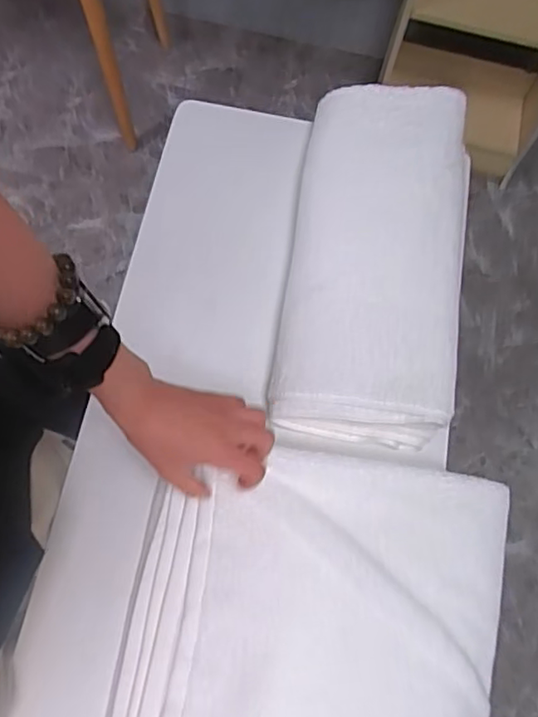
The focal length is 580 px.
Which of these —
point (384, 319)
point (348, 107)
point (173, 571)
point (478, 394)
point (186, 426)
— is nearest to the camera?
point (186, 426)

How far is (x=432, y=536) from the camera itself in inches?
21.92

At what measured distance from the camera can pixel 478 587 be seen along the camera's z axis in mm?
553

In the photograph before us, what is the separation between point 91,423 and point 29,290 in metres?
0.28

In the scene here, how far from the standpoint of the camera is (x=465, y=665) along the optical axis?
543mm

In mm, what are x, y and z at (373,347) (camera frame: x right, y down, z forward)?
(107, -11, 600)

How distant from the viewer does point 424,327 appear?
0.61 meters

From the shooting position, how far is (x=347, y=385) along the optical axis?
1.915ft

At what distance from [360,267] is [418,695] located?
0.42 metres

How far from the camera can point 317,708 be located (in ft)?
1.66

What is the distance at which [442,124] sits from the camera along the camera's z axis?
67.4 centimetres

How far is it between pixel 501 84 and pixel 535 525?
1.15 meters

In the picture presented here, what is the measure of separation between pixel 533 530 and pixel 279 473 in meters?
1.04

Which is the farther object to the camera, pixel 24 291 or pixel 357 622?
pixel 357 622

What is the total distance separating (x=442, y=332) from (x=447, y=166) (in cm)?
19.6

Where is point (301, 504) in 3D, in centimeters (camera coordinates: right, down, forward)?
(3.2, 14.2, 56.3)

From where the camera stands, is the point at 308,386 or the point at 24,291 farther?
the point at 308,386

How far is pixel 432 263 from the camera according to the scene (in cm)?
63.7

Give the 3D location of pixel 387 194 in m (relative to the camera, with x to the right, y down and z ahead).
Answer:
(0.133, -0.185, 0.662)

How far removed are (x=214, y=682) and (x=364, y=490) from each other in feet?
0.72

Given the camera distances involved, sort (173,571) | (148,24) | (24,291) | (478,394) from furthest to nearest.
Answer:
(148,24)
(478,394)
(173,571)
(24,291)

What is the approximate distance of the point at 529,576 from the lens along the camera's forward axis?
132.4 centimetres
